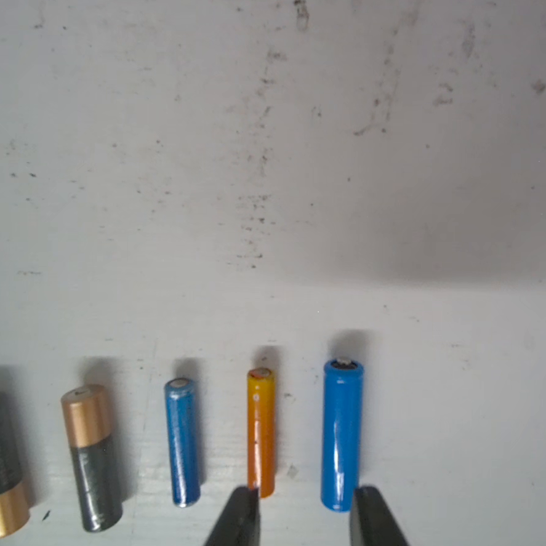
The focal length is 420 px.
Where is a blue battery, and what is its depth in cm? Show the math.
Pixel: (341, 372)
Edge pixels: (340, 511), (344, 358)
Span in the image = √((344 - 340)² + (511 - 358)²) = 153 px
Physical span ≈ 5.2 cm
Depth = focal length · physical span / span in the image = 420 · 5.2 / 153 = 14.3 cm
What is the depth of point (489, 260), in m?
0.145
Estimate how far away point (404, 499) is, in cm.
15.9
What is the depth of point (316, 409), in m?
0.154
